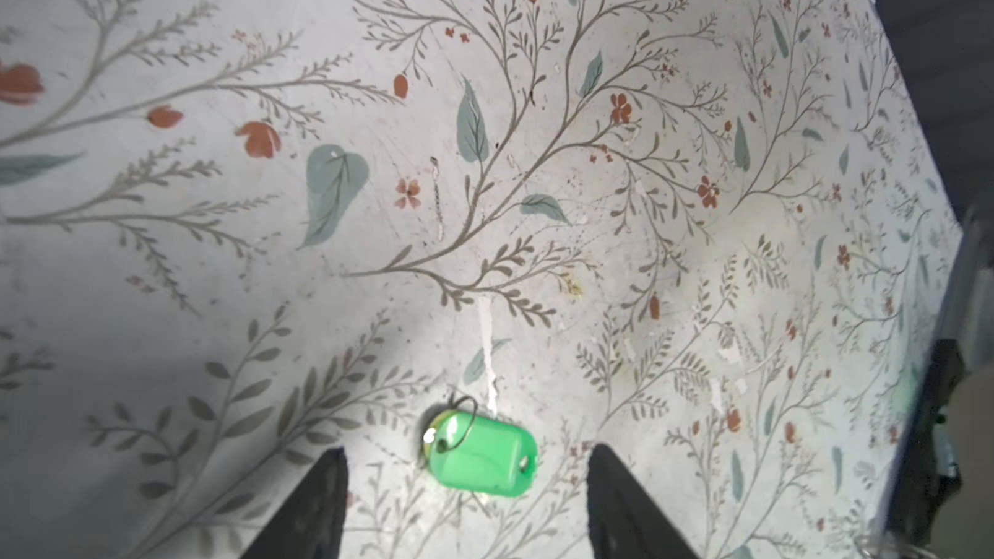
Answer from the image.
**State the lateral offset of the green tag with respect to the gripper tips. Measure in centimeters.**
0.7 to the right

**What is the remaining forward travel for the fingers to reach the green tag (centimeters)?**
3.5

